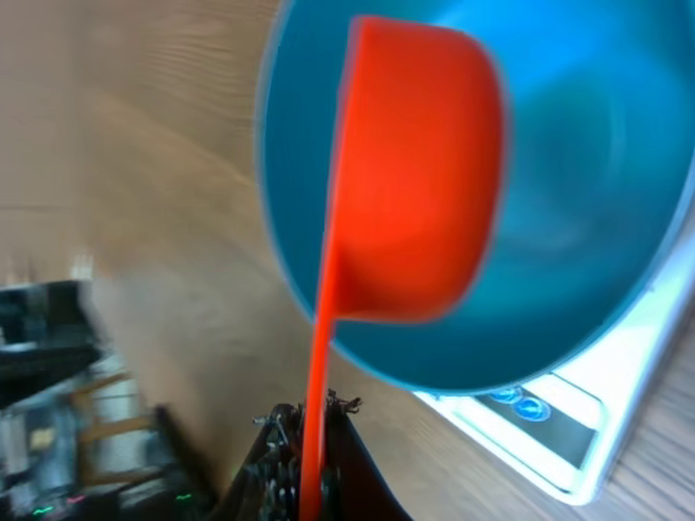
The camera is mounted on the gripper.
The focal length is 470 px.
<question>For my depth test, please say which of the point at <474, 462> and the point at <498, 410> is the farther object.</question>
<answer>point at <474, 462></answer>
<question>For my depth test, please say which of the point at <44, 20> and the point at <25, 282> is the farther object.</question>
<answer>point at <25, 282></answer>
<question>For my depth test, please say which of the point at <446, 119> and the point at <511, 229> is the farther object.</question>
<answer>point at <511, 229></answer>
<question>what is distance of the point at <578, 453> to the camera
Use metres.</question>
<answer>0.207</answer>
